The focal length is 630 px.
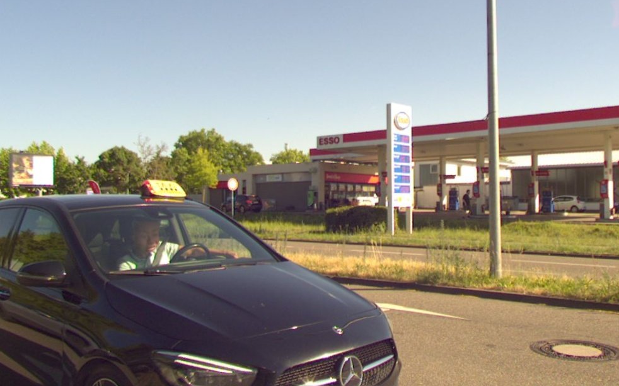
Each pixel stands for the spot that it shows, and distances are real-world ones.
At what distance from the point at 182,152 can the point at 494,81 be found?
71.6m

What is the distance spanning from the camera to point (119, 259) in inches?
201

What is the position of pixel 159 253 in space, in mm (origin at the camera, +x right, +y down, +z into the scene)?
(-1256, 491, 5315)

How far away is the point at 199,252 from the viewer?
5.30 m

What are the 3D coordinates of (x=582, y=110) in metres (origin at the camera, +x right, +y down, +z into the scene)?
(14.50, -4.27, 33.01)

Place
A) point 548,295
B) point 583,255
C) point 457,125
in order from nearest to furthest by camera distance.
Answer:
point 548,295 → point 583,255 → point 457,125

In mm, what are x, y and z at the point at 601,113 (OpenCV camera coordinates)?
(15223, -4031, 32390)

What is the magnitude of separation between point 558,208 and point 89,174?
161 ft

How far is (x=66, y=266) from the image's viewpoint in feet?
15.2

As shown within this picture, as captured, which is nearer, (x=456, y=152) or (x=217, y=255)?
(x=217, y=255)

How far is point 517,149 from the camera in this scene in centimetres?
4596

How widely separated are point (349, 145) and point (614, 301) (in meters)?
36.2

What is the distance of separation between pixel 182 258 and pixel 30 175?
54.7 metres

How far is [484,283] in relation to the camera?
948cm

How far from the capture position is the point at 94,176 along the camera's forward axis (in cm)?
7091

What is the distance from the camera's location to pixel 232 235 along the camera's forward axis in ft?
16.0

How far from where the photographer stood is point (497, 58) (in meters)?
9.86

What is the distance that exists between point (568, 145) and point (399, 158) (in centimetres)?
1829

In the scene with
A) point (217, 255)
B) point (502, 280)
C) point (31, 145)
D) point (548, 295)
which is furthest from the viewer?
point (31, 145)

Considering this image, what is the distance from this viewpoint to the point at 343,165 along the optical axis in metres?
57.1

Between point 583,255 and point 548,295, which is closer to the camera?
point 548,295

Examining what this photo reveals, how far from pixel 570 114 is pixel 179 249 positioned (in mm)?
32207

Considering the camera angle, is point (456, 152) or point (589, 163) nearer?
point (456, 152)
